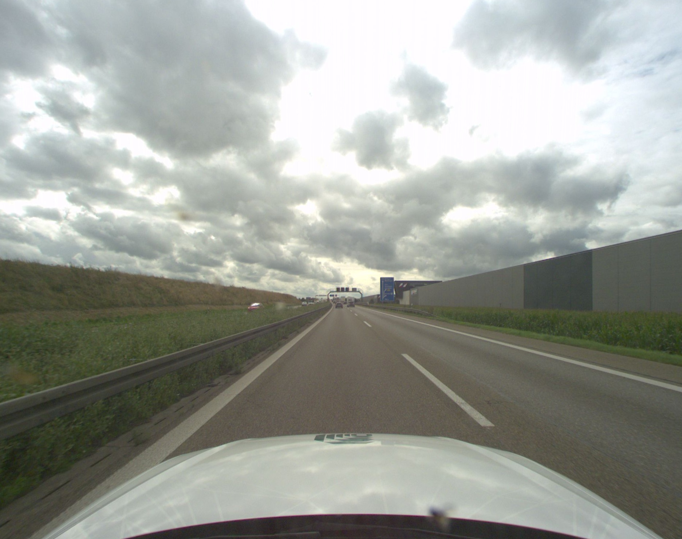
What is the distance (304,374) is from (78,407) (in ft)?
14.4

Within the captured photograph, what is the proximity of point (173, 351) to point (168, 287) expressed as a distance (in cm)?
5280

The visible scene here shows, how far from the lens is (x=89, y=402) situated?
3640mm

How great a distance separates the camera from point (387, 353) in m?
10.1

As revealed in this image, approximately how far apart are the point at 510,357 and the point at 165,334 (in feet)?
27.2

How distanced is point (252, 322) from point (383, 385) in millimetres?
6247

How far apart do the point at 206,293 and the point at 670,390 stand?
218ft

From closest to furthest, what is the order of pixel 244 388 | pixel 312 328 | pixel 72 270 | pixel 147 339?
1. pixel 147 339
2. pixel 244 388
3. pixel 312 328
4. pixel 72 270

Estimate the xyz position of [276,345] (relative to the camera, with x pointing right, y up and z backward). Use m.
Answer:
(-2.23, -2.57, -11.88)

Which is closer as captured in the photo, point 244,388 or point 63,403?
point 63,403

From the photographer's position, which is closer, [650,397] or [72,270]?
[650,397]

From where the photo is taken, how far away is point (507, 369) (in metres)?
7.71

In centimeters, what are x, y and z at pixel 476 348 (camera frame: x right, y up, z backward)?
(434, -250, -1117)

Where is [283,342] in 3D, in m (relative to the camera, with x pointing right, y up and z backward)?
(-2.24, -2.81, -13.45)

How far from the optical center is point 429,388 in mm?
6061

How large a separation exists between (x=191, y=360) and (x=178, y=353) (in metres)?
0.60

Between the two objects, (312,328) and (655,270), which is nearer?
(312,328)

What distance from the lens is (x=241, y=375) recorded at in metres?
7.43

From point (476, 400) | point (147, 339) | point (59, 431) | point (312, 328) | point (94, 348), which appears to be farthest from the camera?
point (312, 328)

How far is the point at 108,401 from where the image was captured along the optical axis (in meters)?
3.95

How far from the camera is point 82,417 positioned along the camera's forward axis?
11.6ft

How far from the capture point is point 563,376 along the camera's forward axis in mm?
6864

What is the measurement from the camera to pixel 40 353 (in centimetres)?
429
